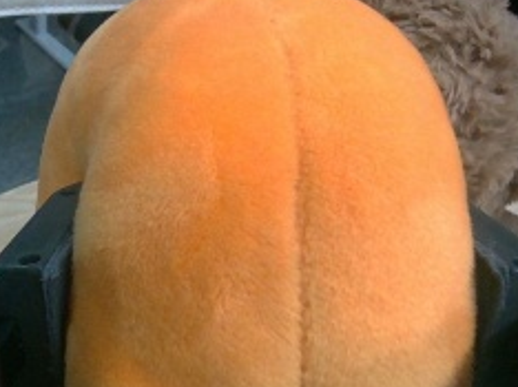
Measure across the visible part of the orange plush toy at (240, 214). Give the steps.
True size ≈ 5.9 cm
Endpoints: (78, 214), (468, 214)
Size in the image = 468 - 78 = 390 px
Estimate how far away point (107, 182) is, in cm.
7.2
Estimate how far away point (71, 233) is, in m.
0.080
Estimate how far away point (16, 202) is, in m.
0.389
